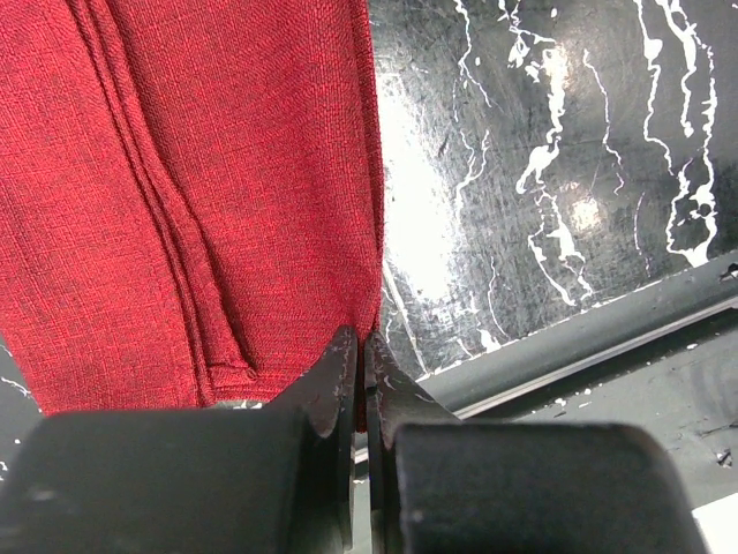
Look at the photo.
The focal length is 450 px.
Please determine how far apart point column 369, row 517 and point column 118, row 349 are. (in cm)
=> ~15.4 centimetres
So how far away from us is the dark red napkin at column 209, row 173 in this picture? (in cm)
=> ~16.1 centimetres
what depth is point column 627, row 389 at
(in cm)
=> ~23.3 centimetres
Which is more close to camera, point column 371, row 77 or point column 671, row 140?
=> Point column 371, row 77
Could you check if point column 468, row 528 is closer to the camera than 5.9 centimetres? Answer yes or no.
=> Yes
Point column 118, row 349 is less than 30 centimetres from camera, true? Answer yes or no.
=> Yes
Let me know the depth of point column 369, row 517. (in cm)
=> ~6.2 centimetres
